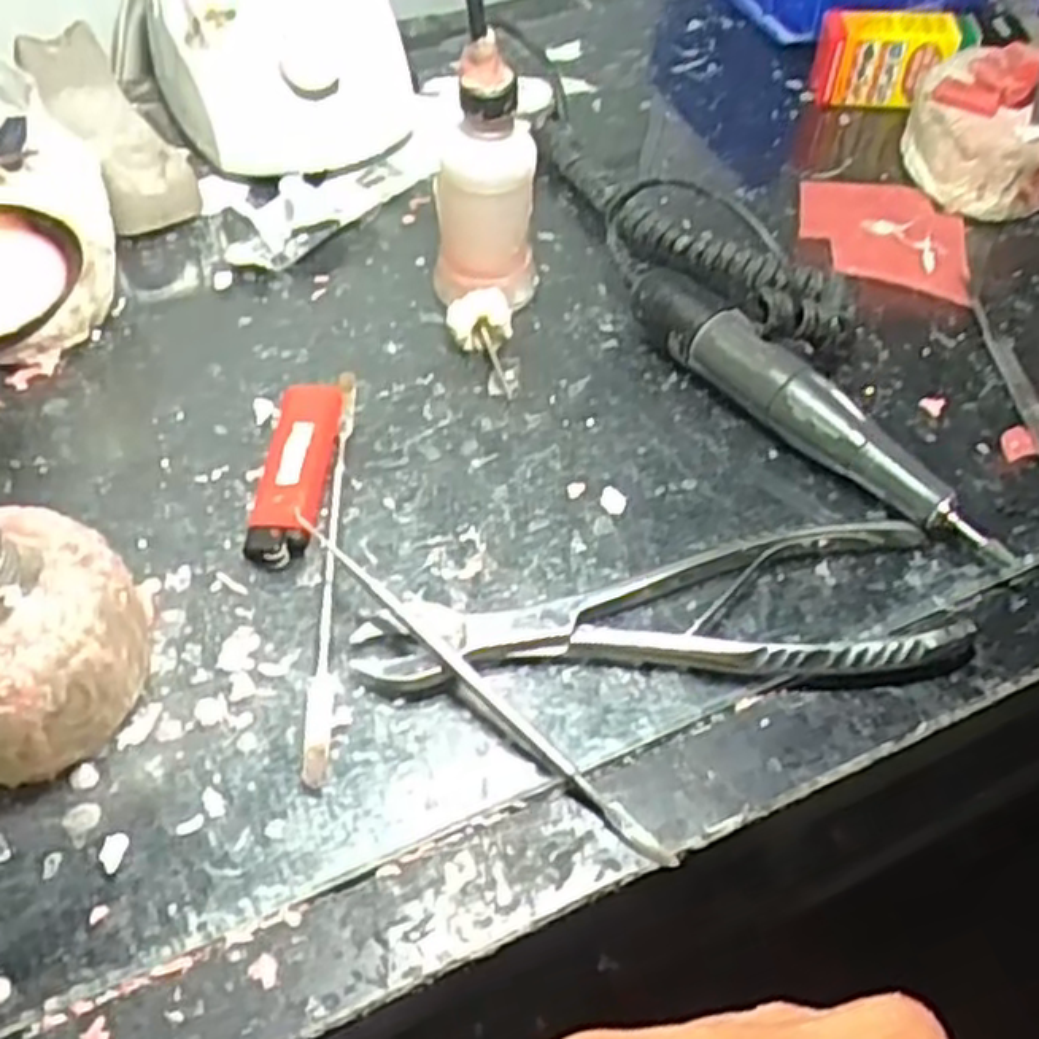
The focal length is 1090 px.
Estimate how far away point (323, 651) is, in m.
0.371
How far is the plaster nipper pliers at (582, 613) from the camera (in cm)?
35.9
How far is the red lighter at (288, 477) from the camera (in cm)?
40.0
